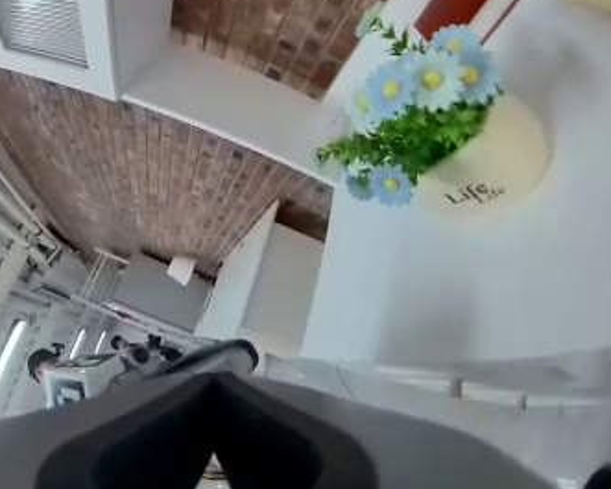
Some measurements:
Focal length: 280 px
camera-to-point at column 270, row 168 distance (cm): 106.0
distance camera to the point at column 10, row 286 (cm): 185.5
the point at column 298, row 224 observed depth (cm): 137.7
